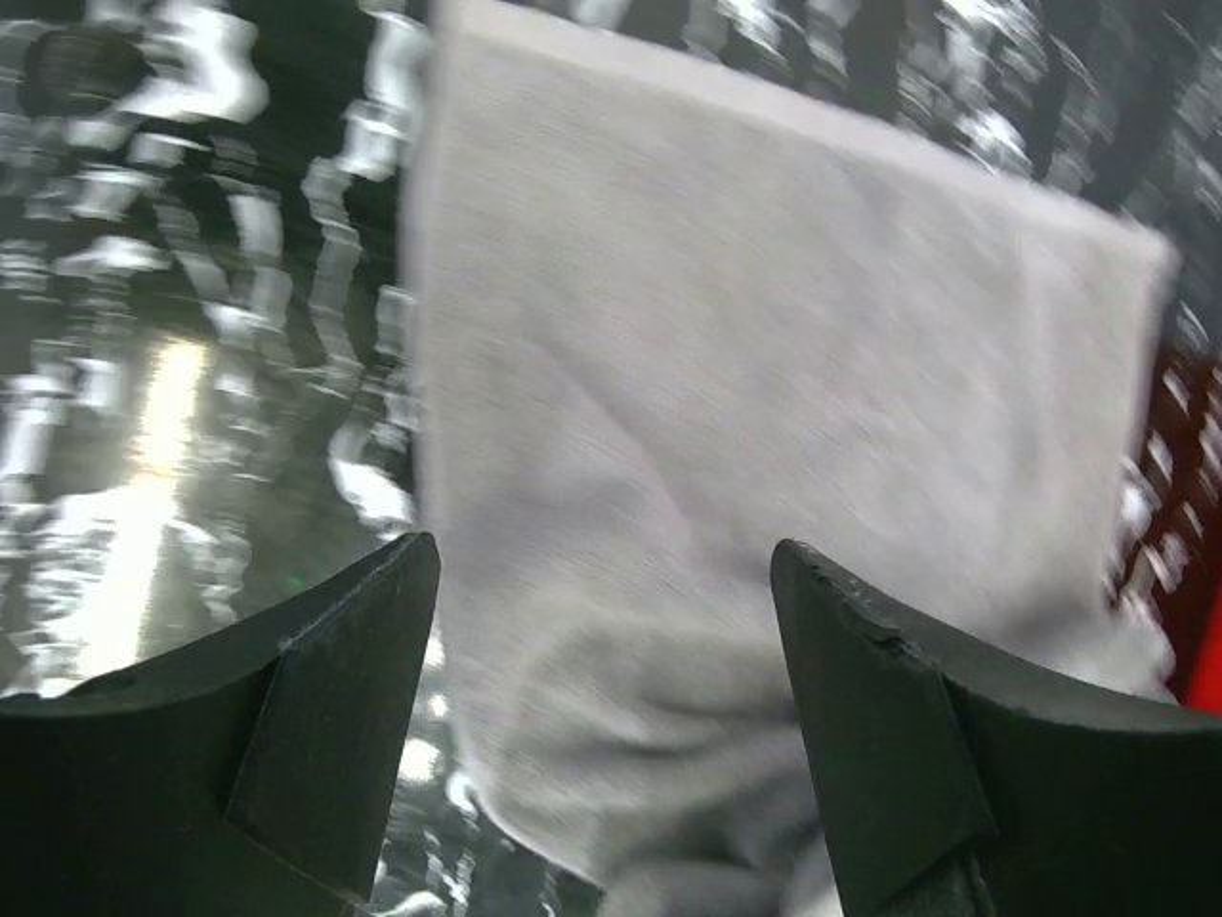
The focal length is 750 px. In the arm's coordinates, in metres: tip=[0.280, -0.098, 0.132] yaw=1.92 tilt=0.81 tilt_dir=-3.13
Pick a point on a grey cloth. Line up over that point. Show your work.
Grey cloth: pixel (736, 319)
Spot straight below the gripper: (493, 479)
Error right in the picture ≈ 0.094 m
Error up in the picture ≈ 0.059 m
Picture right, in the arm's axes = (cos(yaw), sin(yaw)) = (cos(1.92), sin(1.92)) = (-0.342, 0.940)
Picture up, in the arm's axes = (-sin(yaw), cos(yaw)) = (-0.940, -0.342)
Move = error right · picture right + error up · picture up = 0.094 · (-0.342, 0.940) + 0.059 · (-0.940, -0.342) = (-0.088, 0.068) m
New position = tip + move = (0.280, -0.098) + (-0.088, 0.068) = (0.192, -0.030) m
Length of the move = √((-0.088)² + 0.068²) = 0.111 m
Lined up before the move (within 0.02 m)? 0.111 ≥ 0.02, so no
